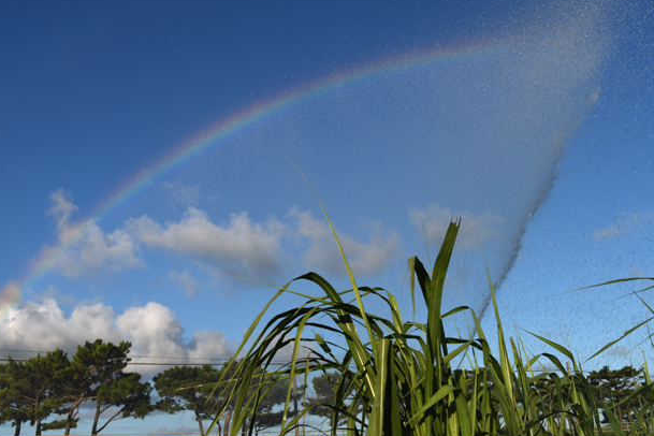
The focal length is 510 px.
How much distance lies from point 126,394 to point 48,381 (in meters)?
4.79

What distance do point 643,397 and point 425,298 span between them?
66.2 inches

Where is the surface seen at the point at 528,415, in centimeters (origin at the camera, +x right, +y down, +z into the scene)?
(61, 60, 154)

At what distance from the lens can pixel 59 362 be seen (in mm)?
32274

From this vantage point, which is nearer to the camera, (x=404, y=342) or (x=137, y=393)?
(x=404, y=342)

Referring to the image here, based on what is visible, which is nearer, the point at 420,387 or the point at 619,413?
the point at 420,387

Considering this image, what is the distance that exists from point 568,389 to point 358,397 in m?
1.27

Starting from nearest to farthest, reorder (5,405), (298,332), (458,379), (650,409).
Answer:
(298,332) → (458,379) → (650,409) → (5,405)

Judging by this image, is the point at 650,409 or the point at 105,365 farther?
the point at 105,365

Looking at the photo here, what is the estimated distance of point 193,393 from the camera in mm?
36300

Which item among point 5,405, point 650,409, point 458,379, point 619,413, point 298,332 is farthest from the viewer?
point 5,405

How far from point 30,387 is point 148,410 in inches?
292

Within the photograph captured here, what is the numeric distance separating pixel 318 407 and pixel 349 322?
0.90 feet

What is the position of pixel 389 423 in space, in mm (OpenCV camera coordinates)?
(130, 429, 1064)

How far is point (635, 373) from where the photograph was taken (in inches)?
82.7

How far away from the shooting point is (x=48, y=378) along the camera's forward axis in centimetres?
3229

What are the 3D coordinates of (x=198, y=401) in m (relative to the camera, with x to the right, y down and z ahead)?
(-9.18, 13.10, 36.50)

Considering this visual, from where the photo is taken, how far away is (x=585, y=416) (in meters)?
1.69

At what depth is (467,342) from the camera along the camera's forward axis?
1.35 meters

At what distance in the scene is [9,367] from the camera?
32725mm

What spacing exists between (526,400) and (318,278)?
72cm

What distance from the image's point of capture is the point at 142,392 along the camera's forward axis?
34.5 meters

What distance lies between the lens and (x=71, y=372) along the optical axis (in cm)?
3208
